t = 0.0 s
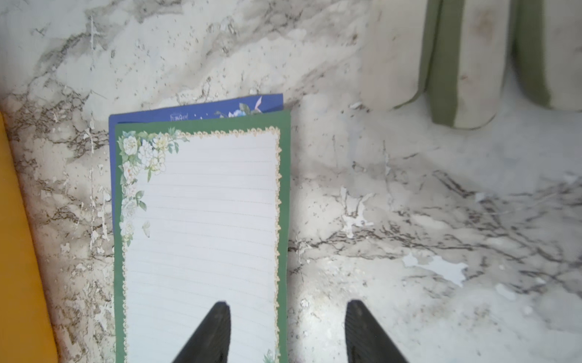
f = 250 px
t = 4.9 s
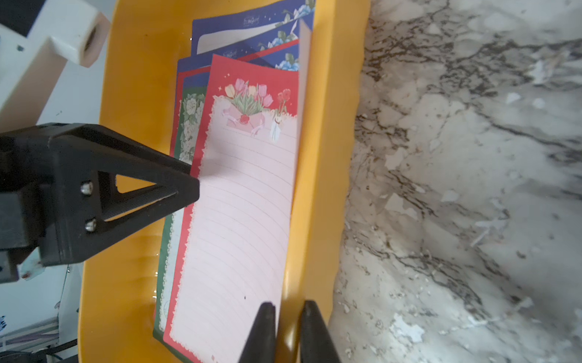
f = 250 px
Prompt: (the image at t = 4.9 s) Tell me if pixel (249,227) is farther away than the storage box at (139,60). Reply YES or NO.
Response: NO

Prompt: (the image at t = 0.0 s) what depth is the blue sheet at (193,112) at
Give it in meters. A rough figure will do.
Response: The blue sheet at (193,112) appears at a camera distance of 0.20 m.

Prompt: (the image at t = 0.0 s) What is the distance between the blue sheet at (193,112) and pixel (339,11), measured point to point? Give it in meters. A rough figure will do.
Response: The distance of the blue sheet at (193,112) from pixel (339,11) is about 0.13 m.

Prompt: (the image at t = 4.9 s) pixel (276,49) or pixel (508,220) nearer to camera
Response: For pixel (276,49) versus pixel (508,220), closer to the camera is pixel (508,220).

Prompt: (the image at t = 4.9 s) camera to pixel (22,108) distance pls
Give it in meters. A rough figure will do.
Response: The scene depth at pixel (22,108) is 0.12 m.

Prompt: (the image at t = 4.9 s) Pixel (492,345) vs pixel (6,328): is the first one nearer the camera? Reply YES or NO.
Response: YES

